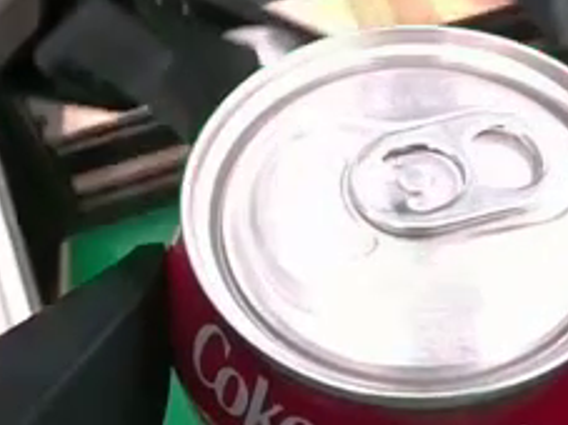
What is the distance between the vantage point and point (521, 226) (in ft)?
0.295

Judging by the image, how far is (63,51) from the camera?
198 millimetres

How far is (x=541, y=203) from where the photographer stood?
3.57 inches

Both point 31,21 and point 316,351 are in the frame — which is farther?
point 31,21

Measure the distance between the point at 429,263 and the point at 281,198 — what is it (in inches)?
0.75

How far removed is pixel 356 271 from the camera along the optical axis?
0.291ft

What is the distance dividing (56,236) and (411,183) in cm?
41.0

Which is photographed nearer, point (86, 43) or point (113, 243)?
point (86, 43)

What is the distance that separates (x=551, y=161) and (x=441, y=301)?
0.074 feet

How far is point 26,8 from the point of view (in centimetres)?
20.7

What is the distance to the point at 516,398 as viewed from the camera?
82 mm

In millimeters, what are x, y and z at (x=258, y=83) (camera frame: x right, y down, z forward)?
(-3, -17, 104)

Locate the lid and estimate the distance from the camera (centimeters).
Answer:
(414, 208), 9.1 centimeters

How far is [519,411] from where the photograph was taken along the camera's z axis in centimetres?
8.2

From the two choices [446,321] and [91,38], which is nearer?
[446,321]

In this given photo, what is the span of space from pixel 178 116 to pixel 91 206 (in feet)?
1.001

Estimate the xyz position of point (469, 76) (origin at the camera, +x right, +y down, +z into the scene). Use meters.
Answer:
(0.024, -0.018, 0.103)

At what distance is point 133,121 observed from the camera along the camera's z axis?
516mm
